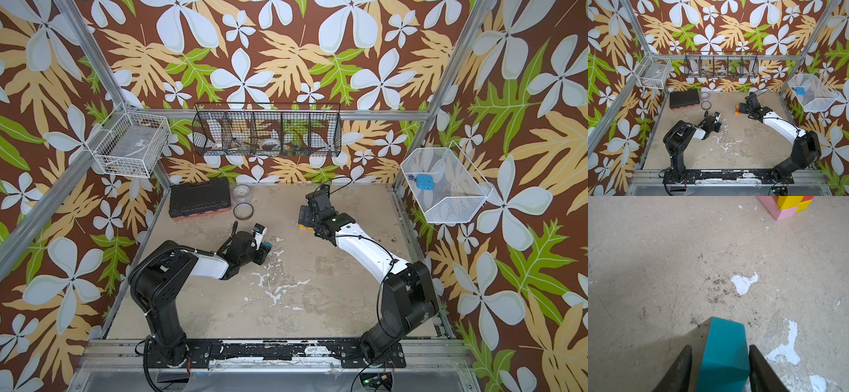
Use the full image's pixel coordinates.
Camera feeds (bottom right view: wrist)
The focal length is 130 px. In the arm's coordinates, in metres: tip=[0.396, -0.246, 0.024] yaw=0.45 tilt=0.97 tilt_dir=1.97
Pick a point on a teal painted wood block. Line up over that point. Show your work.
Teal painted wood block: pixel (725, 335)
Going straight down, the gripper lands at: (719, 354)
Error right in the picture ~ 0.004 m
Error up in the picture ~ 0.011 m
Picture right, in the arm's axes = (cos(yaw), sin(yaw)) = (cos(0.45), sin(0.45)) = (0.900, 0.435)
Picture up, in the arm's axes = (-sin(yaw), cos(yaw)) = (-0.435, 0.900)
Move = error right * picture right + error up * picture up = 0.004 * (0.900, 0.435) + 0.011 * (-0.435, 0.900) = (-0.001, 0.012) m
Goal = tip + move = (0.396, -0.246) + (-0.001, 0.012) = (0.395, -0.234) m
Length of the move = sqrt((-0.001)**2 + 0.012**2) = 0.012 m
Lined up before moving (within 0.02 m)? 0.012 < 0.02, so yes
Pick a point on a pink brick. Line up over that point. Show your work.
Pink brick: pixel (773, 204)
Going straight down, the gripper lands at: (719, 354)
Error right in the picture ~ 0.073 m
Error up in the picture ~ 0.163 m
Picture right, in the arm's axes = (cos(yaw), sin(yaw)) = (cos(0.45), sin(0.45)) = (0.900, 0.435)
Picture up, in the arm's axes = (-sin(yaw), cos(yaw)) = (-0.435, 0.900)
Move = error right * picture right + error up * picture up = 0.073 * (0.900, 0.435) + 0.163 * (-0.435, 0.900) = (-0.005, 0.178) m
Goal = tip + move = (0.396, -0.246) + (-0.005, 0.178) = (0.391, -0.068) m
Length of the move = sqrt((-0.005)**2 + 0.178**2) = 0.178 m
Lined up before moving (within 0.02 m)? 0.178 >= 0.02, so no
